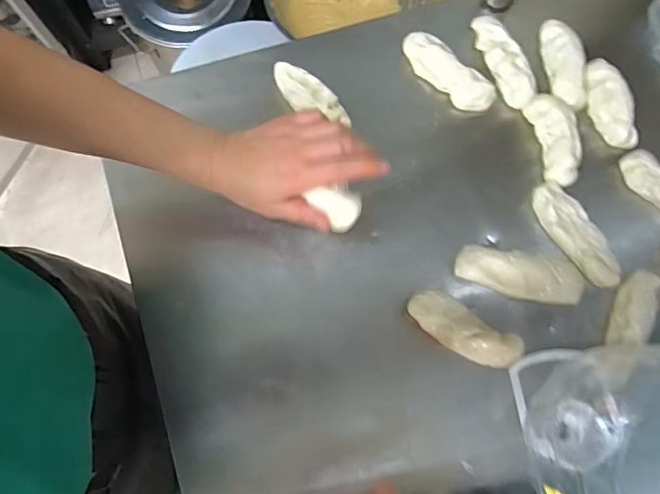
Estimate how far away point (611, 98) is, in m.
0.52
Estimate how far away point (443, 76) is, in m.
0.53
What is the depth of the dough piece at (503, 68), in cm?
54.5
